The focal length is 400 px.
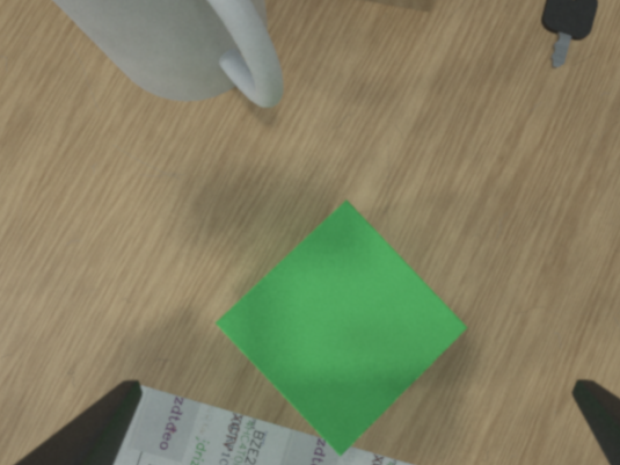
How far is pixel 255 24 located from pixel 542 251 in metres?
0.17

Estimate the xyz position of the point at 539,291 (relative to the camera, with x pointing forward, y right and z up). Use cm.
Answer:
(19.7, 11.6, -3.0)

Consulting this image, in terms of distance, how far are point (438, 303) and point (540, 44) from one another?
16.1 centimetres

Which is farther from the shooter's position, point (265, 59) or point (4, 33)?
point (4, 33)

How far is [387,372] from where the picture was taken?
0.439 feet

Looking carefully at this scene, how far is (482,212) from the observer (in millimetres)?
199

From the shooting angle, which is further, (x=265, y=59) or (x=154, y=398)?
(x=154, y=398)

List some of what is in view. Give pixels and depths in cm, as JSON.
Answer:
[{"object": "key", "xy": [568, 17], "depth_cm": 20.3}, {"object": "cube", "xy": [342, 327], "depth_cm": 13.5}, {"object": "mug", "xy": [169, 17], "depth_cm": 13.4}]

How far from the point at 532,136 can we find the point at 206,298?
0.604 ft

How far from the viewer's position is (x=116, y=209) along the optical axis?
0.645ft

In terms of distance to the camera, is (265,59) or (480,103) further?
(480,103)

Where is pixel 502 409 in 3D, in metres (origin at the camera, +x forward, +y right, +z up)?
(0.193, 0.095, -0.087)

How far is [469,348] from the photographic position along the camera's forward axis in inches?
7.68

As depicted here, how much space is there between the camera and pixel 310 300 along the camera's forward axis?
0.443ft

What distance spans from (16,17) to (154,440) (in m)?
0.21

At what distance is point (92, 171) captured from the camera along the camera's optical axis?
0.20 metres

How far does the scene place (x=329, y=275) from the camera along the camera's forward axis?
0.14 meters

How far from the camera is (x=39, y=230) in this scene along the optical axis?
0.642ft
